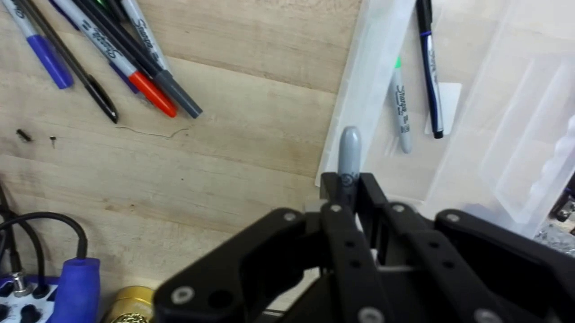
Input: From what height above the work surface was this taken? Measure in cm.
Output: ~31.4 cm
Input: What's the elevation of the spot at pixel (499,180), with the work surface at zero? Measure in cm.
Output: ~8.7 cm
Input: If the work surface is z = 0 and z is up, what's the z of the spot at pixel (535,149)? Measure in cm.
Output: ~10.2 cm
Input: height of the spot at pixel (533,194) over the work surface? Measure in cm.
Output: ~11.8 cm
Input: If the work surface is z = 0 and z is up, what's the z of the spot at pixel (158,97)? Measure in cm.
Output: ~1.8 cm
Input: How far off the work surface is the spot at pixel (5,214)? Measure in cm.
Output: ~1.8 cm
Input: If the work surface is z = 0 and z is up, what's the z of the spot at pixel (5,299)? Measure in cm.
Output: ~4.1 cm
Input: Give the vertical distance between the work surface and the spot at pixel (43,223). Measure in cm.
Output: ~0.0 cm
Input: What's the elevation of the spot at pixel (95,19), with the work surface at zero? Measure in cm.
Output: ~1.5 cm
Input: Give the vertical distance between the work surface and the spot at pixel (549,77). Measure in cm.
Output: ~8.2 cm
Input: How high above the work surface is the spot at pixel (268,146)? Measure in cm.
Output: ~0.0 cm
